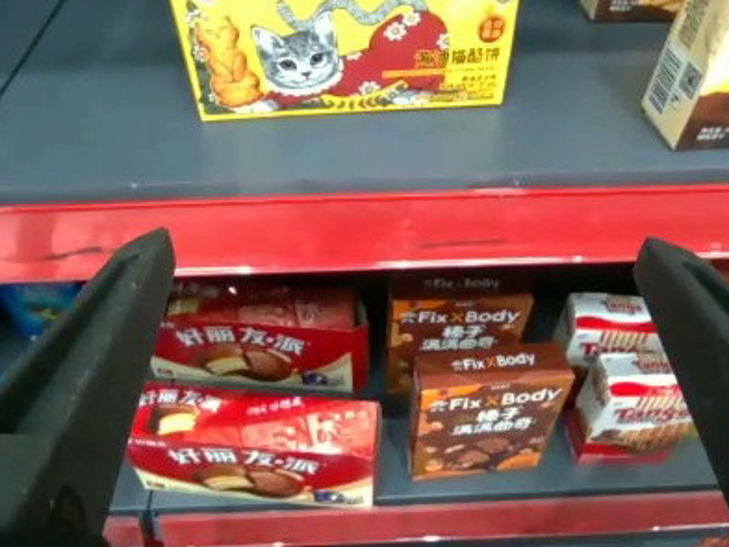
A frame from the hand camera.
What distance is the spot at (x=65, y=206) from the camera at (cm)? Its depth is about 30.6 cm.
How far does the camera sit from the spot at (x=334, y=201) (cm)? 32.2 cm.
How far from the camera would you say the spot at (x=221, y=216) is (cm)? About 31.7 cm from the camera.
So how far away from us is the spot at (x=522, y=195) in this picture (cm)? Its depth is about 33.4 cm.
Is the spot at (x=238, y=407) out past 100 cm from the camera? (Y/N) N
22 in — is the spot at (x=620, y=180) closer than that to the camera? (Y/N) Y
